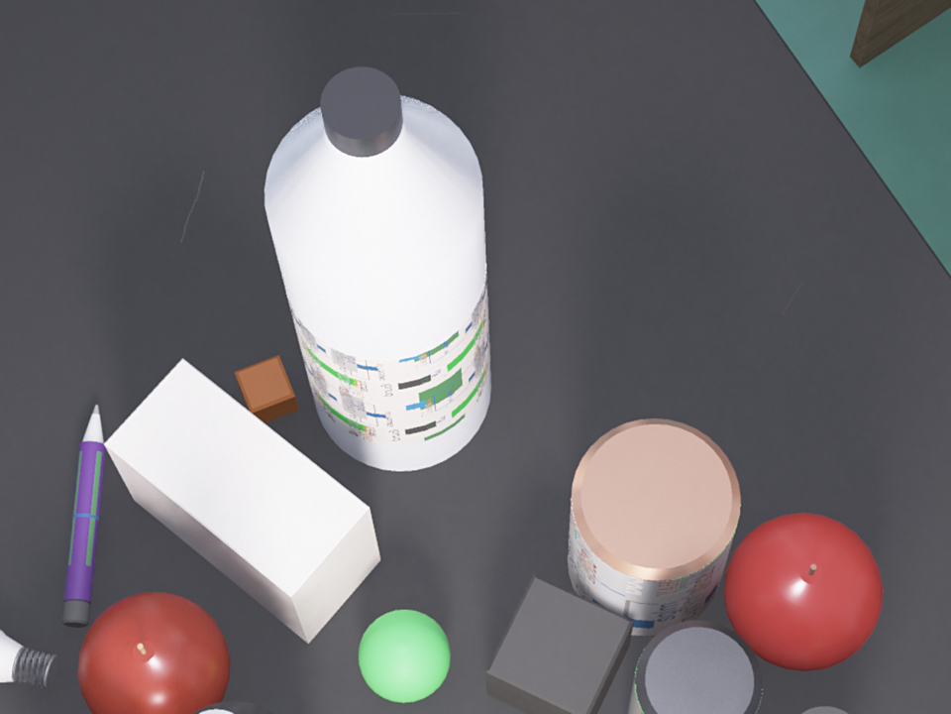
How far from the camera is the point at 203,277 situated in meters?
1.183

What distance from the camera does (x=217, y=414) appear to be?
41.86 inches

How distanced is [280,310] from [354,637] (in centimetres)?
17.2

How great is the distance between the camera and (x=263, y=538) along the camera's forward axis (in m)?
1.042

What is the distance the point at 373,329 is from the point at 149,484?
6.28 inches

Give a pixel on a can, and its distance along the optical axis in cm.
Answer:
(652, 523), 101.9 cm

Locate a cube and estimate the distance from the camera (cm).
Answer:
[558, 653], 106.1 cm

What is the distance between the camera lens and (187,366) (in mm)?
1072

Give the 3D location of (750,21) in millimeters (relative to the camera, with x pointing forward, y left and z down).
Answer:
(1228, -144, -176)

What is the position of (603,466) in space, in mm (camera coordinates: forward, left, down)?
(1029, -56, 48)

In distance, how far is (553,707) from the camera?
1060 millimetres

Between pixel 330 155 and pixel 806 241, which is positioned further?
pixel 806 241

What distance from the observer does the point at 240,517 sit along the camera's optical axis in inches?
41.19

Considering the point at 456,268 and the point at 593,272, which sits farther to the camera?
the point at 593,272

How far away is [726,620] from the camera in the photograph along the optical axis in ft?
3.662

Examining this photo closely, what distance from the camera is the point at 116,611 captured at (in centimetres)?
106.8

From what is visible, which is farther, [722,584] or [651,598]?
[722,584]

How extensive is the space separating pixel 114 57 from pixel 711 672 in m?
0.481

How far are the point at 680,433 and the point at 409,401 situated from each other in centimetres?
12.2
